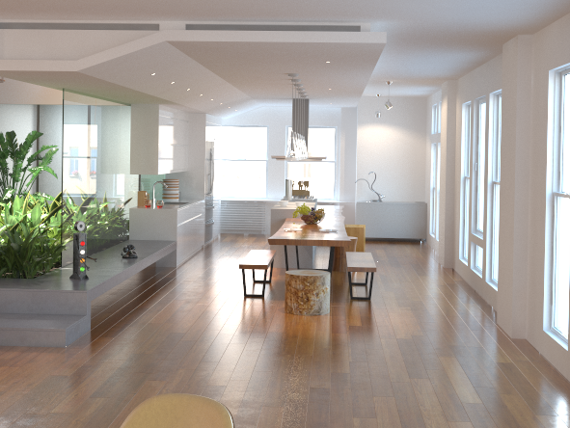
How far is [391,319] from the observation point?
8.48m

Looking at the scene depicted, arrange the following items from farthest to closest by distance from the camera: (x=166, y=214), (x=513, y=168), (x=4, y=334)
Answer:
(x=166, y=214)
(x=513, y=168)
(x=4, y=334)

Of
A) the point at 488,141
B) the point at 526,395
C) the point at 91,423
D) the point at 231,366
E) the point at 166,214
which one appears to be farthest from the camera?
the point at 166,214

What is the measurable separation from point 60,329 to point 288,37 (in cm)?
303

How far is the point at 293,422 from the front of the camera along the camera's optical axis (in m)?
5.23

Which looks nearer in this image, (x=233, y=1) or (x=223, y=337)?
(x=233, y=1)

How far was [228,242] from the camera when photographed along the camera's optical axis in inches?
604

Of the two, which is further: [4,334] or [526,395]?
[4,334]

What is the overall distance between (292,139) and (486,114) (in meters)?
2.24

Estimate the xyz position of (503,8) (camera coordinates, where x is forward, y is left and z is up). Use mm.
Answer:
(6149, -1595, 1499)

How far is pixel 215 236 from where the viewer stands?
1599cm

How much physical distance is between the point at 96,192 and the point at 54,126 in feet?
9.02

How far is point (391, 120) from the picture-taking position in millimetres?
16170

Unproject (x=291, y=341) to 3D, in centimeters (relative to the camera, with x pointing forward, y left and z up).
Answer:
(743, -6, -110)

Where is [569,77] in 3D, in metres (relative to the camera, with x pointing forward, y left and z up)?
(6.73, -2.26, 1.08)

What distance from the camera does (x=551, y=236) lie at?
276 inches

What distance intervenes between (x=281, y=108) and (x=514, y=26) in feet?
32.8

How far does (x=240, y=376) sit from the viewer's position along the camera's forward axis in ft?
20.6

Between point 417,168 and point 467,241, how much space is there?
4.80 m

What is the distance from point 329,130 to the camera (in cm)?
1693

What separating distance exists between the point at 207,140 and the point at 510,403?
9.64m

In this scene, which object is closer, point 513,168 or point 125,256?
point 513,168

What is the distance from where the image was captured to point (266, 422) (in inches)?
206
